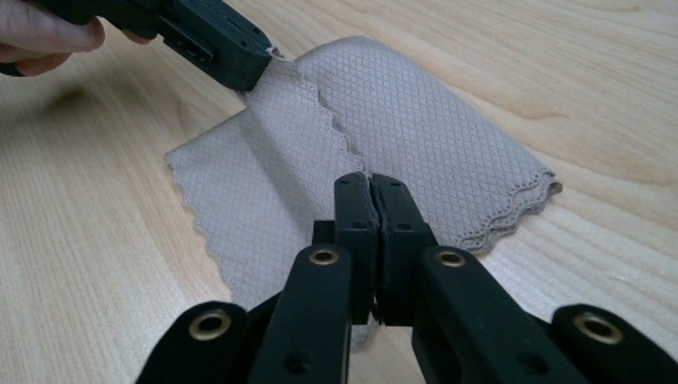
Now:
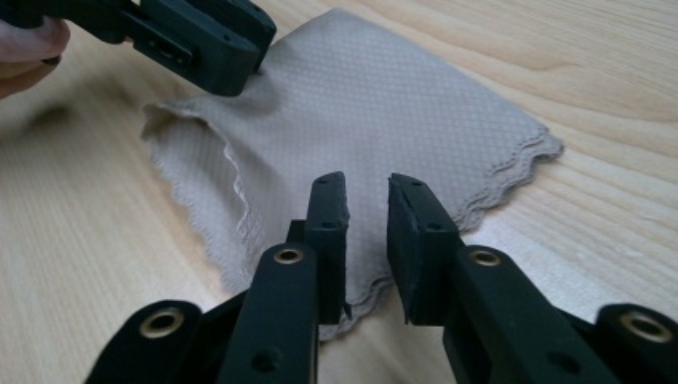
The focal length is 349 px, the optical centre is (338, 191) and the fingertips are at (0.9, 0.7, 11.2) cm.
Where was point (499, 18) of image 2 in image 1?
[497, 61]
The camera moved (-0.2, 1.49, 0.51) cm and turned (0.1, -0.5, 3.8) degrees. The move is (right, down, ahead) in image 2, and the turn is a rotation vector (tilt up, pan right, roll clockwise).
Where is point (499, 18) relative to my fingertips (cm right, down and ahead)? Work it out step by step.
Same point in image 1: (497, 61)
Lens distortion: small
Corrected for the turn = (497, 61) rotated by (-0.1, 0.5, -3.8) degrees = (492, 51)
Parallax in y = 51 - 18 = 33 px
Pixels from centre = 51 - 191 = -140 px
Depth = (focal length * move down - pixels from centre * move ahead) / parallax = (349 * 1.49 - (-140) * 0.51) / 33 = (520.01 - (-71.4)) / 33 = 591.41 / 33 = 17.9 cm
Right of the camera: about 8.4 cm
Down from the camera: about -9.0 cm
From the fingertips = (right, down, depth) - fingertips = (8.4, -9.0, 17.9) - (0.9, 0.7, 11.2) = (7.5, -9.7, 6.7) cm
Between the fingers? no
